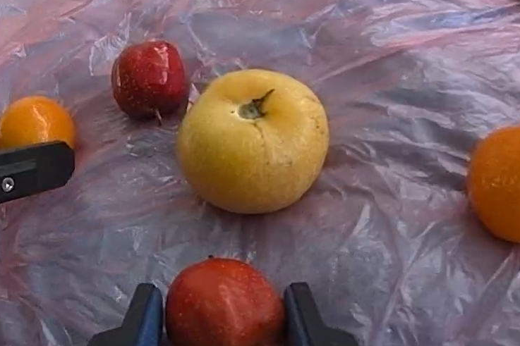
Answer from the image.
I'd like to know the width of the yellow apple at (252, 144). In inches, please. Answer: 1.9 inches.
Can you tell how far the small red fruit at (224, 315) is from the camera, in inches? Answer: 4.2 inches.
